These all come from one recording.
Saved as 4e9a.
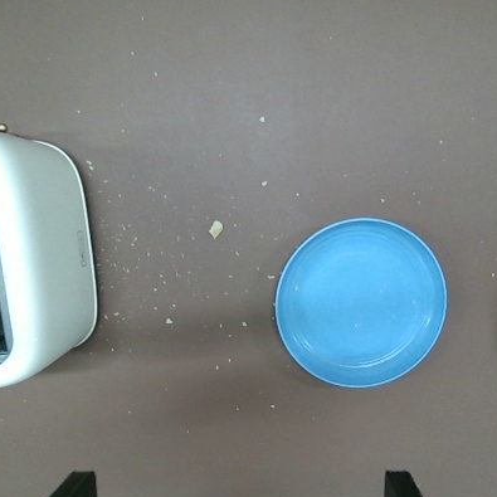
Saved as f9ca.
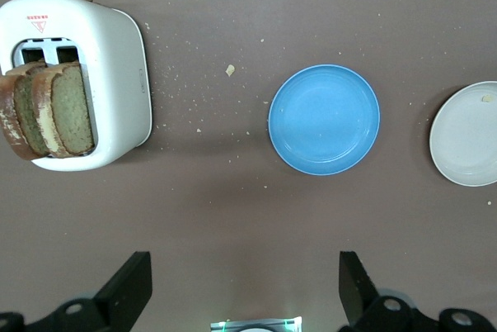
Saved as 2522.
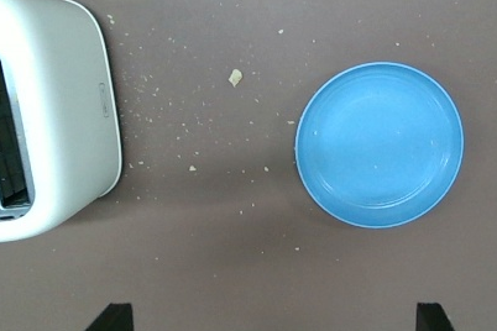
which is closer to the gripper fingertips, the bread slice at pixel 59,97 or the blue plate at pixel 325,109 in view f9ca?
The bread slice

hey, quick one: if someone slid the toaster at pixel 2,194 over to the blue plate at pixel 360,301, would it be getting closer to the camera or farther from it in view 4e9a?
Farther

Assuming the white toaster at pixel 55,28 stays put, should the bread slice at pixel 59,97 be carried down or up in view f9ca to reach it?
Up

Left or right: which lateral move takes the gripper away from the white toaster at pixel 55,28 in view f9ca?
Right

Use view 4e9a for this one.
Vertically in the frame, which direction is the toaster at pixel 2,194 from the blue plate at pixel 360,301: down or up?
Up

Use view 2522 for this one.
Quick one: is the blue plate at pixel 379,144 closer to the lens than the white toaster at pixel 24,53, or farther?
Farther

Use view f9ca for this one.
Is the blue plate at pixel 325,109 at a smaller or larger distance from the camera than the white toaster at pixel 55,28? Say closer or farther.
Farther

